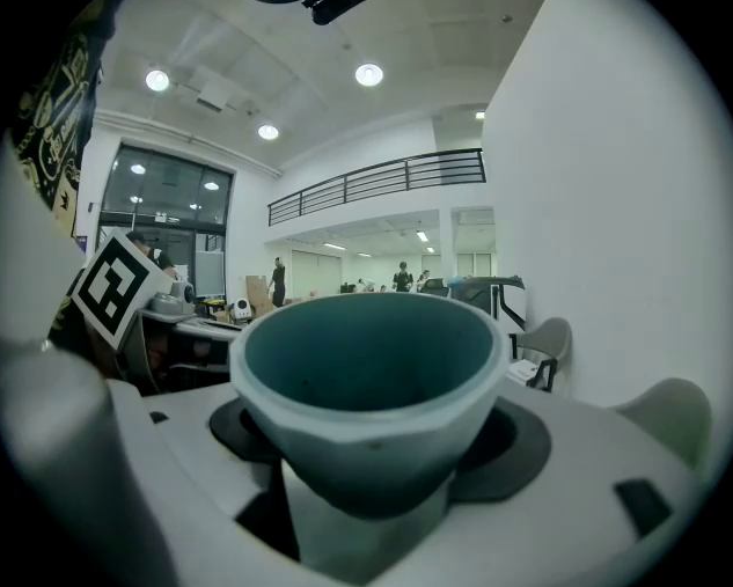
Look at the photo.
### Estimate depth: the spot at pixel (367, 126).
340 centimeters

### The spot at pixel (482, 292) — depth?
133 centimeters

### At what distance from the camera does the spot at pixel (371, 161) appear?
358 centimeters

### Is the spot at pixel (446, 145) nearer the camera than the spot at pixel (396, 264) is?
Yes

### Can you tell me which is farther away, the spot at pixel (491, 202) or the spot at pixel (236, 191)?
The spot at pixel (236, 191)

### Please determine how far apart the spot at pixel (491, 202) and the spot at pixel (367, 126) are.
354 centimeters

